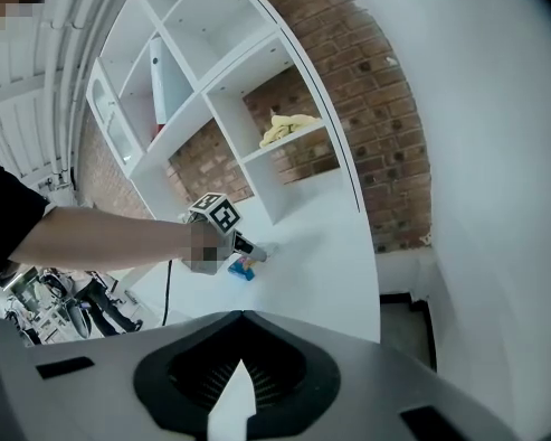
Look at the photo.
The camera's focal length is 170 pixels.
Please compute the straight-line distance between the surface at x=124, y=121 and the surface at x=293, y=141. Answer: ~30.7 inches.
whether the surface at x=111, y=101 is farther from the viewer than the surface at x=368, y=306
(Y/N) Answer: Y.
Is the surface at x=125, y=273 farther from the camera than the surface at x=124, y=121? (Y/N) Answer: Y.
Could you work out the distance between the surface at x=111, y=101 and the surface at x=210, y=306? Answer: ~39.3 inches.
Which is closer to the camera if you compare the surface at x=263, y=99 and the surface at x=210, y=306? Answer: The surface at x=210, y=306.
